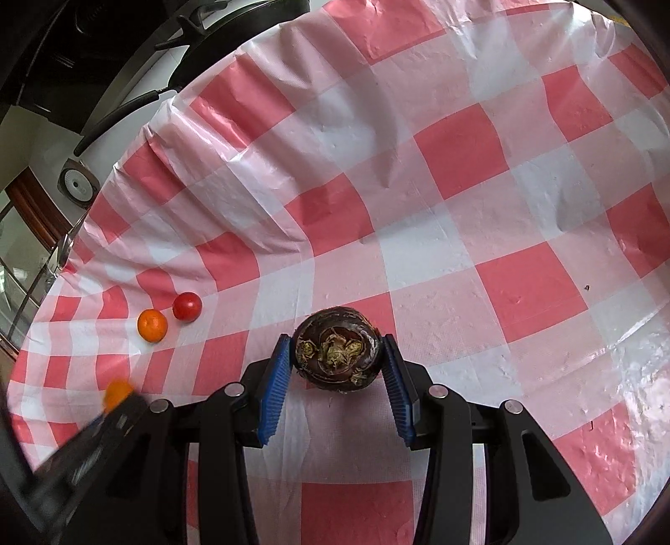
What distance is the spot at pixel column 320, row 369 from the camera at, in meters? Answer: 0.101 metres
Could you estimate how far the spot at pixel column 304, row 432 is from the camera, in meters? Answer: 0.121 metres
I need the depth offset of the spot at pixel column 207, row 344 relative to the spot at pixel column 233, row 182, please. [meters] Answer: 0.041 metres
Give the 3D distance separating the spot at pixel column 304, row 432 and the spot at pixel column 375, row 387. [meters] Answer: 0.046 metres
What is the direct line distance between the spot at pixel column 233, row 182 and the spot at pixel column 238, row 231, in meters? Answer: 0.050 metres
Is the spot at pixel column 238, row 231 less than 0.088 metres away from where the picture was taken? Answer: no
